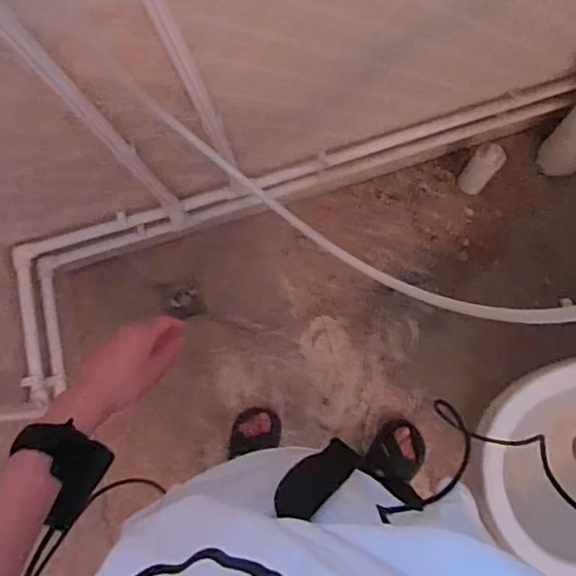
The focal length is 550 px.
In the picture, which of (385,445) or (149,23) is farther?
(385,445)

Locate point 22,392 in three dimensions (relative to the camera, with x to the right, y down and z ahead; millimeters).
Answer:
(-518, 193, 1132)

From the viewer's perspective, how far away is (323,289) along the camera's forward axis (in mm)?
1439

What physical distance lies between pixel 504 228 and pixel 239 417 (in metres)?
0.843

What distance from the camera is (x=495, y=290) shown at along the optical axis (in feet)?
4.932

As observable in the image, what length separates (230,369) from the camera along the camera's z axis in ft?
4.741

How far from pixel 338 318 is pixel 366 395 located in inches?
7.70

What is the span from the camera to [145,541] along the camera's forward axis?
311 millimetres

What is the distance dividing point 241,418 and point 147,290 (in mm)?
395

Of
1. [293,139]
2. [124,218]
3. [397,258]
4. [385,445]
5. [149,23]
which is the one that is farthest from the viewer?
[397,258]

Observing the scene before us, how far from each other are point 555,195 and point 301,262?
2.263 ft

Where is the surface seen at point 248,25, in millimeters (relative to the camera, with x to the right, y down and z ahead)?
(-55, -370, 722)

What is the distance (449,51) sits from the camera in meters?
0.915

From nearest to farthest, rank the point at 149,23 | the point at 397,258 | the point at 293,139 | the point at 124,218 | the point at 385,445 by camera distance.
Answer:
the point at 149,23 → the point at 293,139 → the point at 124,218 → the point at 385,445 → the point at 397,258

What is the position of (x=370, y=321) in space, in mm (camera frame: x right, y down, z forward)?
(209, 73, 1424)

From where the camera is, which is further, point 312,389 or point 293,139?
point 312,389

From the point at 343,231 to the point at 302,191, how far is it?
236mm

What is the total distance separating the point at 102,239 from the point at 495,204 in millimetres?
1010

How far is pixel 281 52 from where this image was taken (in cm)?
80.3

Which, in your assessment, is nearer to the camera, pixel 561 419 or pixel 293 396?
pixel 561 419

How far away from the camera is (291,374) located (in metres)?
1.428

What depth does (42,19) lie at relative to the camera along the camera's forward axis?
0.544 metres

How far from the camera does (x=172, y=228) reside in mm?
1267
